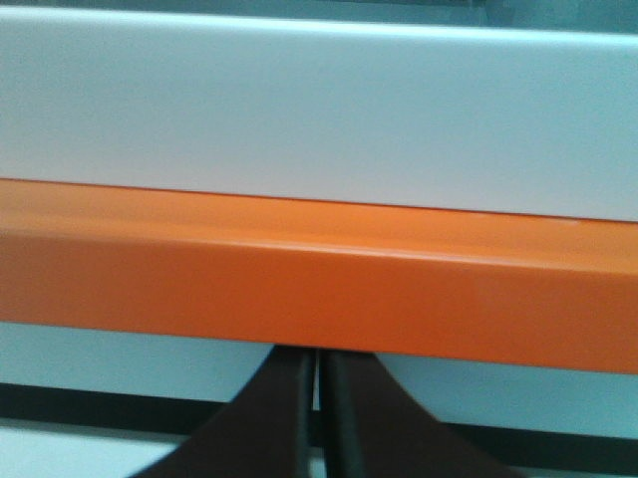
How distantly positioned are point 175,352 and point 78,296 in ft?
0.223

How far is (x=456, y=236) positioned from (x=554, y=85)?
3.3 cm

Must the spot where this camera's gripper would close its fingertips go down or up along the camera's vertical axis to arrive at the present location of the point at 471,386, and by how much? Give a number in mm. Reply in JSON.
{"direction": "down", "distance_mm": 19}

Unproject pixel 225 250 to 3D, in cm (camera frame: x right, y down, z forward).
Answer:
(-1.7, 0.5, 8.9)

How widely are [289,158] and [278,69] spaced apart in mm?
18

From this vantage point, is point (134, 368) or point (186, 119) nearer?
point (186, 119)

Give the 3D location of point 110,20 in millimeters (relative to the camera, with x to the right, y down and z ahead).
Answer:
(-40, -39, 94)

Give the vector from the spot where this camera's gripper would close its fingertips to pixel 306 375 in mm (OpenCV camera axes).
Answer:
(-3, -3, -32)

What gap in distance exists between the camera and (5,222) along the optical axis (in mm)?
94

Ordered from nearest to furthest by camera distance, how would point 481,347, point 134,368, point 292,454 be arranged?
point 292,454
point 481,347
point 134,368

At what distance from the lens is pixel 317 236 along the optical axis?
0.300 feet

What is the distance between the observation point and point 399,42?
90mm

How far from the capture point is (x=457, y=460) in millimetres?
62

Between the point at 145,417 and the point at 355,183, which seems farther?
the point at 145,417

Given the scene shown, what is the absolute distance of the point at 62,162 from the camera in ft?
0.361

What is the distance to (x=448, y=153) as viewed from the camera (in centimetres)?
9.9

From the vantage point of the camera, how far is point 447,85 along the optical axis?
0.304 ft

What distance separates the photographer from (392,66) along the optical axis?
92mm

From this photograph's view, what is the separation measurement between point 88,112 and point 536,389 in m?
0.141

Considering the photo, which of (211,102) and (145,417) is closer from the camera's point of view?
(211,102)

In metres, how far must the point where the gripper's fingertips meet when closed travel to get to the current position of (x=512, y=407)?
0.071

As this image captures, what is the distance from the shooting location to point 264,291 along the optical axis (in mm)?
90

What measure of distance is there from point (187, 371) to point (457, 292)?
105 millimetres

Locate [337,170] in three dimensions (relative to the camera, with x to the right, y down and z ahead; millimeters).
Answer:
(3, -11, 103)

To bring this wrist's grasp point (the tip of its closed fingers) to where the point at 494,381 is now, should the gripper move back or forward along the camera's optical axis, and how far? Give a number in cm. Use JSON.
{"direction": "forward", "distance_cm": 2.8}

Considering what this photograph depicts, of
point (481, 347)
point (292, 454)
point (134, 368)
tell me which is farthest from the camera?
point (134, 368)

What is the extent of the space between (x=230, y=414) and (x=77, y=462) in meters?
0.120
